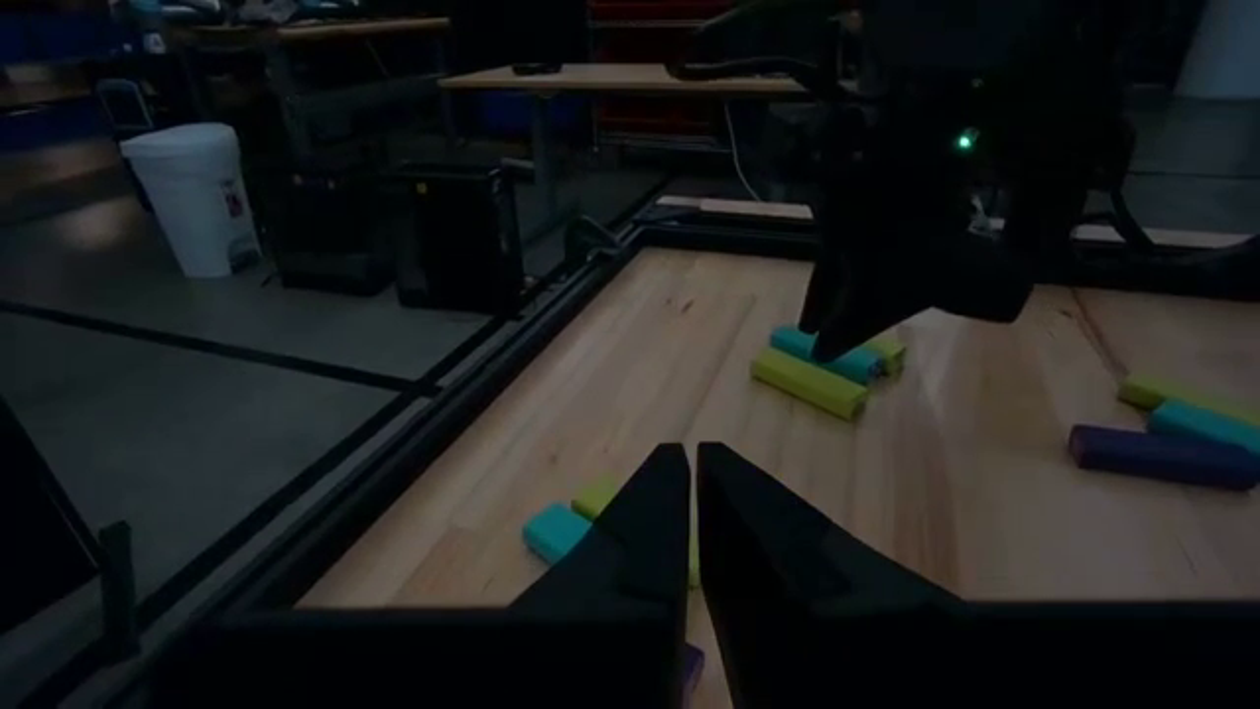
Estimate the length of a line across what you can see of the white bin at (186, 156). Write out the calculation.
Real span ≈ 64.1 cm
Edges: (175, 129), (212, 276)
Apparent span = sqrt((212 - 175)^2 + (276 - 129)^2) = 152 px
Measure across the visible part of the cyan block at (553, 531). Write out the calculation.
Real span ≈ 2.5 cm
Edges: (534, 551), (573, 512)
Apparent span = sqrt((573 - 534)^2 + (551 - 512)^2) = 55 px
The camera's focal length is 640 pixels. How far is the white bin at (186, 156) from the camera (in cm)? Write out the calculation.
Distance from the camera = focal length * real span / apparent span = 640 * 64.1 / 152 = 269.9 cm
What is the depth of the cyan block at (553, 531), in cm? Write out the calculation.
Distance from the camera = focal length * real span / apparent span = 640 * 2.5 / 55 = 29.1 cm
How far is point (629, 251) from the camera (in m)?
0.628
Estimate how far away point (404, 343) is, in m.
2.295
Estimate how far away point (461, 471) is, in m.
0.359
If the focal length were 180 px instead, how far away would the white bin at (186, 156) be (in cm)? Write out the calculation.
Distance from the camera = focal length * real span / apparent span = 180 * 64.1 / 152 = 75.9 cm
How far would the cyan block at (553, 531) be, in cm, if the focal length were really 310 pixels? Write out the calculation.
Distance from the camera = focal length * real span / apparent span = 310 * 2.5 / 55 = 14.1 cm
